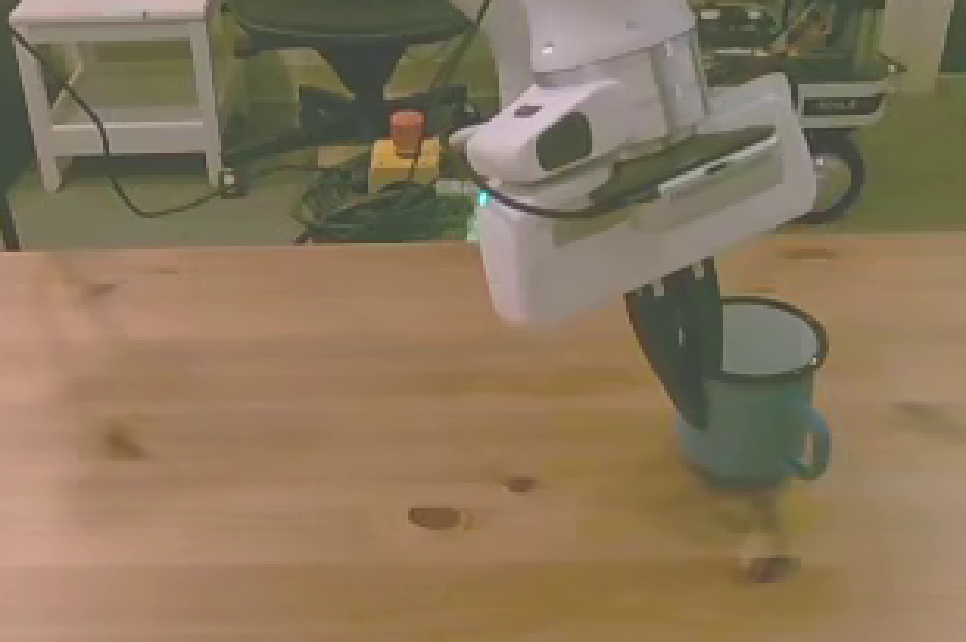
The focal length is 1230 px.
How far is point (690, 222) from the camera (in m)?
0.668
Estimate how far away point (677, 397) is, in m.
0.706
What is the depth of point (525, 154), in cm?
61.1
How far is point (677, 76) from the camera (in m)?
0.618
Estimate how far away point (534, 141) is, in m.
0.616
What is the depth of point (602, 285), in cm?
65.6
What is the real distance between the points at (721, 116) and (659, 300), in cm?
10.4
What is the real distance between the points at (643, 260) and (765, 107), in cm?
10.8
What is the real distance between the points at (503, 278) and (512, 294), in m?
0.010
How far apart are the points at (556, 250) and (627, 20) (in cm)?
12.1
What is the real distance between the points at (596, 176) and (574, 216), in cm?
2.6
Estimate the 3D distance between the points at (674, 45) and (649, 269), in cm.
11.9
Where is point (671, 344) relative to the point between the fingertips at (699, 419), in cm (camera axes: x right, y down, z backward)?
-2.4, -4.4, 3.0
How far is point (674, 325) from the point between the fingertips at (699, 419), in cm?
6.7
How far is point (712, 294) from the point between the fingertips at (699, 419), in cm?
7.7
